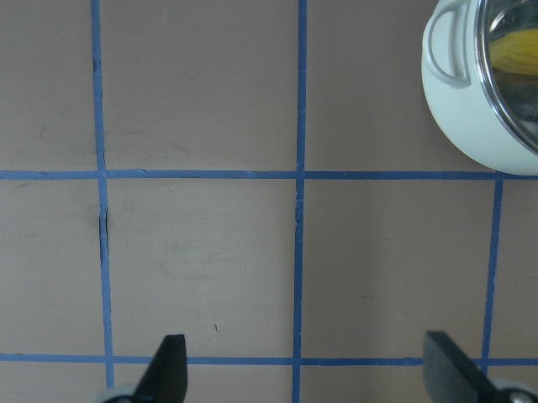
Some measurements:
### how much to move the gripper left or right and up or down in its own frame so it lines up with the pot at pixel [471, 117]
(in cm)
To center the pot at pixel [471, 117] on the tool axis, the gripper moves 17 centimeters right and 11 centimeters up.

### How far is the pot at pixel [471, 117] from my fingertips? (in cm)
Straight-line range from the fingertips to the pot at pixel [471, 117]: 30 centimeters.

